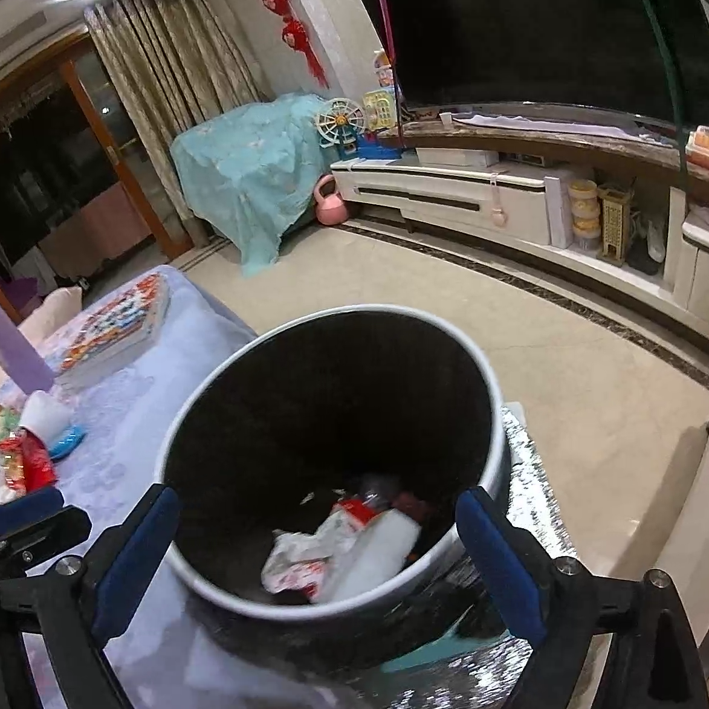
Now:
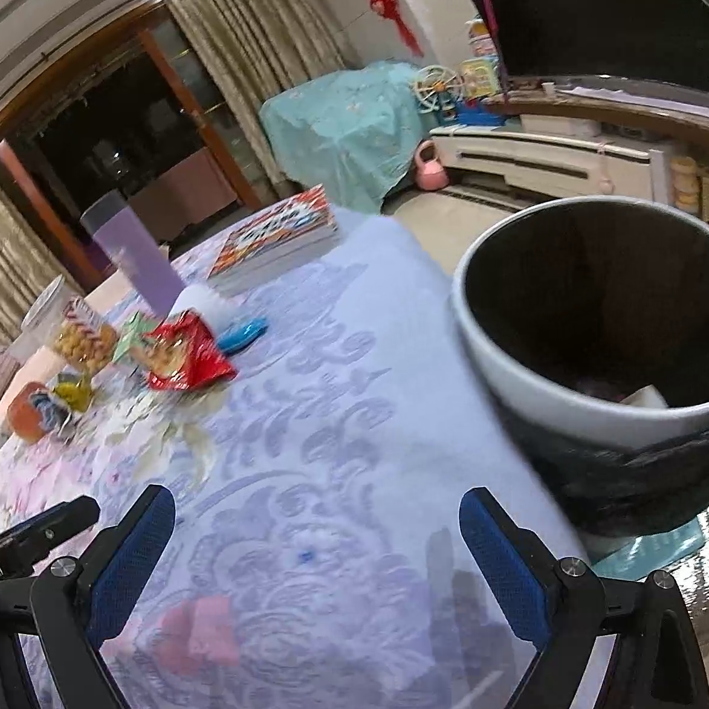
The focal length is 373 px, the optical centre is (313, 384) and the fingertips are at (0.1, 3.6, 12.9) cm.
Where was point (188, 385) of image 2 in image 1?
[26, 491]
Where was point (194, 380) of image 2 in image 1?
[29, 486]
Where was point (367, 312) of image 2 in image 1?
[132, 439]
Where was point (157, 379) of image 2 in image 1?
[10, 480]
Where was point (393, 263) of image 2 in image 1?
[173, 378]
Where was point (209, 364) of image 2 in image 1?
[40, 472]
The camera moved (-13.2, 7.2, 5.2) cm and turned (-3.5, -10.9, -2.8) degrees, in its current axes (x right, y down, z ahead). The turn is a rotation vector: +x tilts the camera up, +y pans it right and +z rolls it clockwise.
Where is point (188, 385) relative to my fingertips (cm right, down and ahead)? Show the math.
Match in image 1: (26, 491)
Lens distortion: too large to triangulate
Depth ≈ 27.0 cm
Right of the camera ≈ -9.4 cm
Down from the camera ≈ 0.1 cm
Offset = (right, down, depth) − fingertips = (-9.4, 0.1, 27.0) − (0.1, 3.6, 12.9) = (-9.5, -3.5, 14.1) cm
Between the fingers? no
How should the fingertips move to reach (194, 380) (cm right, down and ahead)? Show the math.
Match in image 1: (29, 486)
Lens distortion: too large to triangulate
Depth ≈ 27.3 cm
Right of the camera ≈ -9.0 cm
Down from the camera ≈ -0.4 cm
Offset = (right, down, depth) − fingertips = (-9.0, -0.4, 27.3) − (0.1, 3.6, 12.9) = (-9.1, -4.0, 14.4) cm
Between the fingers? no
